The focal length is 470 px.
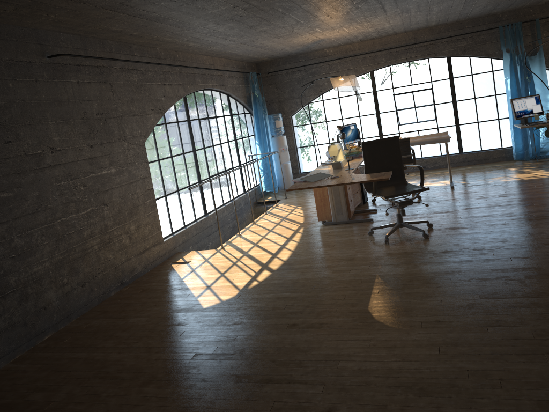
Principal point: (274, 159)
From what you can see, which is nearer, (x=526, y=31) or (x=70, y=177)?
(x=70, y=177)

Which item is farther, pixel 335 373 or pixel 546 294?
pixel 546 294

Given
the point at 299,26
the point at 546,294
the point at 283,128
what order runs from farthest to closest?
1. the point at 283,128
2. the point at 299,26
3. the point at 546,294

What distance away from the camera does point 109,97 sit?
4.90 metres

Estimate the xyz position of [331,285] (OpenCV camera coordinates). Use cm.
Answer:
(47, 103, 389)

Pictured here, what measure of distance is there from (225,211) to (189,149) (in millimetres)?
27137

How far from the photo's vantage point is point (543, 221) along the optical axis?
15.2ft

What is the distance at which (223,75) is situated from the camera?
7.80m

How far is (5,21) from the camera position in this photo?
3.72m

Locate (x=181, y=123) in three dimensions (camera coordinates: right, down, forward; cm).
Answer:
(-689, -269, 3507)

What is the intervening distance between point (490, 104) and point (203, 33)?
1526 cm

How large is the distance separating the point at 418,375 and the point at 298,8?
3.78 m

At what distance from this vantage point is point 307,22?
5880 mm

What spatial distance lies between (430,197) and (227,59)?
13.1 feet

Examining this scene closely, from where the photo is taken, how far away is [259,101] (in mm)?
8680

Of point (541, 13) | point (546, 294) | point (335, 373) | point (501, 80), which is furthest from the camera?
point (501, 80)

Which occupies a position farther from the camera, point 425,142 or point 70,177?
point 425,142

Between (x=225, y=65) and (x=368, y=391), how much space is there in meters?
6.31

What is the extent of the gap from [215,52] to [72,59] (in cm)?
288

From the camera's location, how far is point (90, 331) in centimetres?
377

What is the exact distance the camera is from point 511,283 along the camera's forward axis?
3356 mm

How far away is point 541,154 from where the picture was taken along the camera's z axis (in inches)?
313

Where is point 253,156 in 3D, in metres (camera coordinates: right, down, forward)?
(-1.25, -0.18, 27.89)
